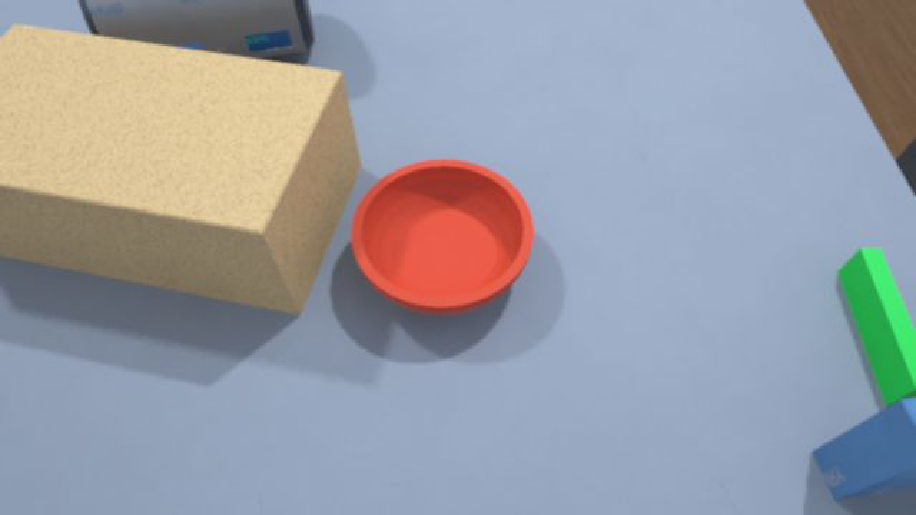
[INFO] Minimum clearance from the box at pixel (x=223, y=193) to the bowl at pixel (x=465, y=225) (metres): 0.016m
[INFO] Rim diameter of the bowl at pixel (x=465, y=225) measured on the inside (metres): 0.071m
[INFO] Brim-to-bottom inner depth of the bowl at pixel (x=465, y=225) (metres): 0.019m
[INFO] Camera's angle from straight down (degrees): 34°
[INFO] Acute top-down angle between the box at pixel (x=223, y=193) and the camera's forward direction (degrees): 77°
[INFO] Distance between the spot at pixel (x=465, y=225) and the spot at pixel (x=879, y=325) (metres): 0.182m
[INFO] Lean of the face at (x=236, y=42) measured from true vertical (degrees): 12°
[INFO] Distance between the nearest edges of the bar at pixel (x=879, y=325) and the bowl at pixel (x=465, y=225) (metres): 0.144m
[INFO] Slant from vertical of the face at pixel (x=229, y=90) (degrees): 90°
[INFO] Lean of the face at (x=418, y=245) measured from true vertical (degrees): 90°
